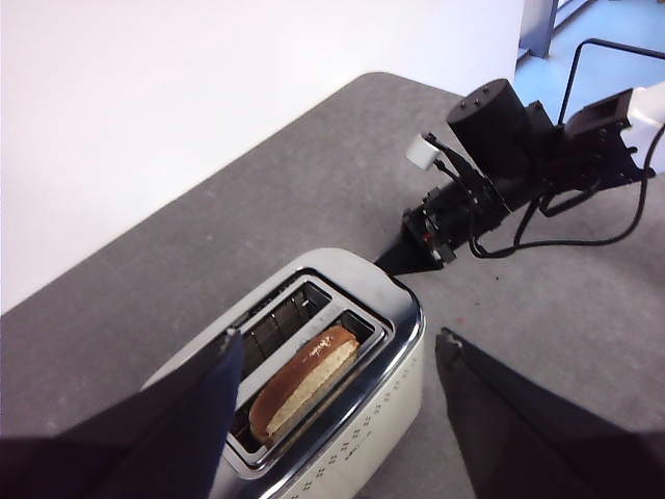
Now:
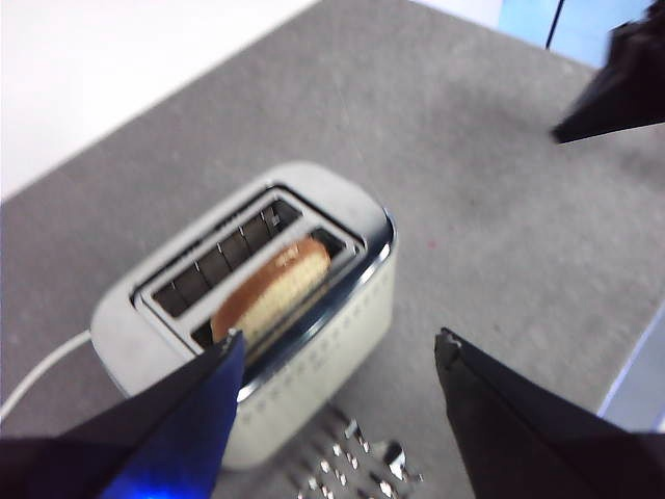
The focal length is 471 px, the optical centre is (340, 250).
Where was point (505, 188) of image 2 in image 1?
[529, 263]
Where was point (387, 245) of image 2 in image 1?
[414, 326]
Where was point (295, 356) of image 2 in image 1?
[327, 445]
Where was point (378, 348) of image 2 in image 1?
[410, 431]
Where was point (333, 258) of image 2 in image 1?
[362, 342]
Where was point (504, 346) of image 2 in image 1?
hidden
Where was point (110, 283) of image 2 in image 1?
[144, 365]
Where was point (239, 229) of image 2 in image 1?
[271, 315]
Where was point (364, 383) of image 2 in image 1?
[396, 469]
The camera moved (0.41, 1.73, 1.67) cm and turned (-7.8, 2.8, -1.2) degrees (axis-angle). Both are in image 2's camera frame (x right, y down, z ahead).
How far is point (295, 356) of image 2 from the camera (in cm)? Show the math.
Same point in image 1: (327, 445)
Lens distortion: small
With the camera's turn undone = (327, 445) rotated by (7.8, -2.8, 1.2) degrees = (302, 373)
Shift in y = 373 - 356 = 17 px
Pixels from centre = 373 - 250 = 123 px
Depth = (focal length * move down - pixels from centre * move ahead) / shift = (471 * 1.73 - 123 * 1.67) / 17 = (814.83 - 205.41) / 17 = 609.42 / 17 = 35.8 cm
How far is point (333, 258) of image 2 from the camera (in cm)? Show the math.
Same point in image 1: (362, 342)
Lens distortion: small
With the camera's turn undone = (362, 342) rotated by (7.8, -2.8, 1.2) degrees = (338, 277)
Shift in y = 277 - 258 = 19 px
Pixels from centre = 277 - 250 = 27 px
Depth = (focal length * move down - pixels from centre * move ahead) / shift = (471 * 1.73 - 27 * 1.67) / 19 = (814.83 - 45.09) / 19 = 769.74 / 19 = 40.5 cm
